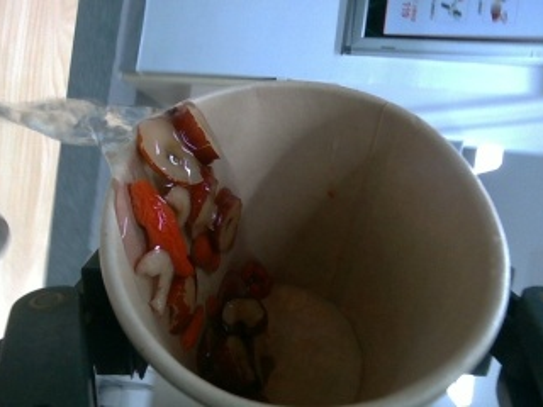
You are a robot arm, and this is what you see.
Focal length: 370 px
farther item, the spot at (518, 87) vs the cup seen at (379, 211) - The spot at (518, 87).
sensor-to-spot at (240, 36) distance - 5 ft.
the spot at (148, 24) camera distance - 5 ft.
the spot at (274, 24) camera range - 5 ft.
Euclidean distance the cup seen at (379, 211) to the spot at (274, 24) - 5 ft.
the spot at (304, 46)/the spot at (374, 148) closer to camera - The spot at (374, 148).
